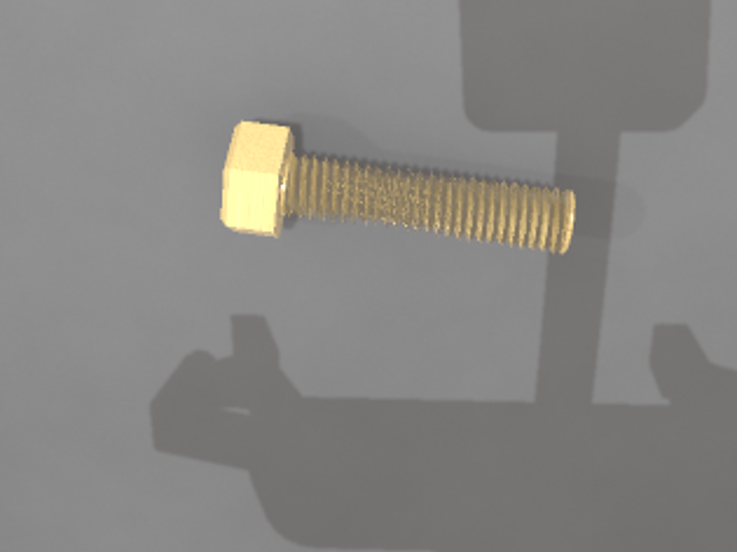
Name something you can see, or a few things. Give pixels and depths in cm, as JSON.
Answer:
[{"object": "bolt", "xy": [317, 190], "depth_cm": 24.8}]

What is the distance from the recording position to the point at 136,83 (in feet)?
0.85

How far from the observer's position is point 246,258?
277 millimetres

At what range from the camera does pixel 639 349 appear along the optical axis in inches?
11.07

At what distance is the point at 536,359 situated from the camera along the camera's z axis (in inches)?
11.21

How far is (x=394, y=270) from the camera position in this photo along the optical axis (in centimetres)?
27.6

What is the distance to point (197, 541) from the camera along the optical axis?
12.67 inches

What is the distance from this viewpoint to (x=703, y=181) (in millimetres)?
258

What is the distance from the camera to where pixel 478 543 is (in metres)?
0.32
